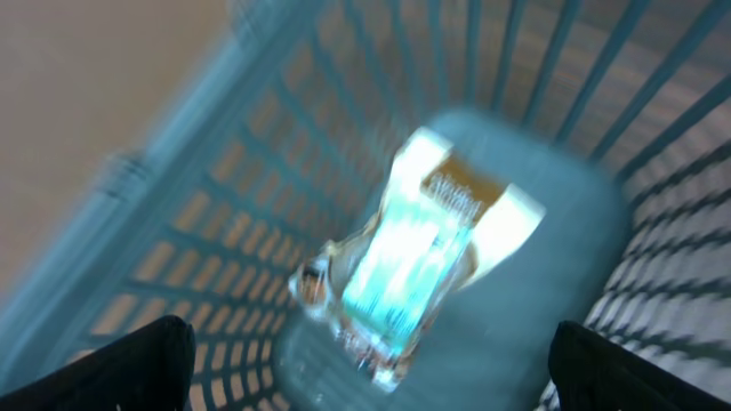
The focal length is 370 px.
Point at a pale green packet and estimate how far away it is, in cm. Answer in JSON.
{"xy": [419, 243], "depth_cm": 33.8}
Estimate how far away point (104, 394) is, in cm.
6.7
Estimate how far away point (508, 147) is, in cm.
39.1
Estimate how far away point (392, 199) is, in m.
0.375
